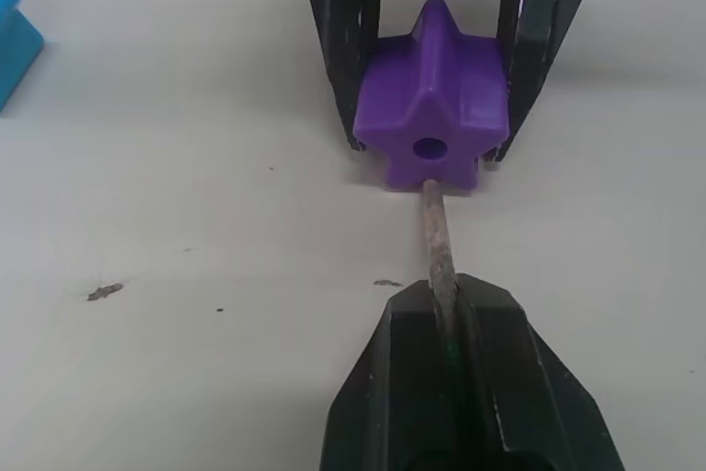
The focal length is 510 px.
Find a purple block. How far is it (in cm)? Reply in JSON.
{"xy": [436, 114], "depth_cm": 10.1}
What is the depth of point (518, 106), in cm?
11.2
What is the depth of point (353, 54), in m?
0.109
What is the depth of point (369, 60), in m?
0.113
